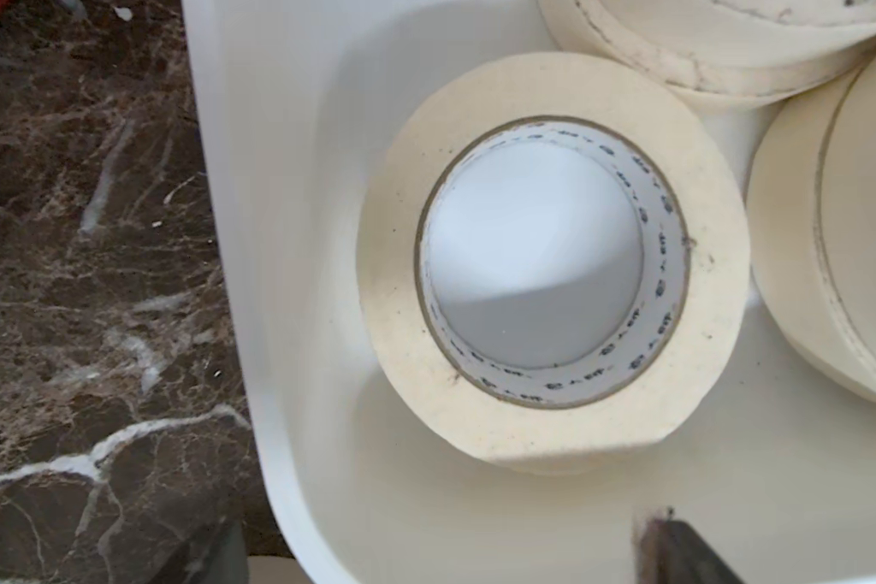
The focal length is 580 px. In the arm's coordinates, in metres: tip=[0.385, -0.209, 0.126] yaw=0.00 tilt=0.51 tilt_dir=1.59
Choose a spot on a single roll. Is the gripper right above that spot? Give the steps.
Single roll: at (552, 262)
Going straight down, the gripper lands at: (444, 415)
Gap right in the picture ≈ 0.039 m
Gap up in the picture ≈ 0.041 m
Picture right, in the arm's axes = (cos(yaw), sin(yaw)) = (cos(0.00), sin(0.00)) = (1.000, 0.000)
Picture up, in the arm's axes = (-sin(yaw), cos(yaw)) = (0.000, 1.000)
Move = gap right × picture right + gap up × picture up = 0.039 × (1.000, 0.000) + 0.041 × (0.000, 1.000) = (0.039, 0.041) m
New position = tip + move = (0.385, -0.209) + (0.039, 0.041) = (0.424, -0.168) m
Length of the move = √(0.039² + 0.041²) = 0.057 m
Lined up (within 0.02 m)? 0.057 ≥ 0.02, so no
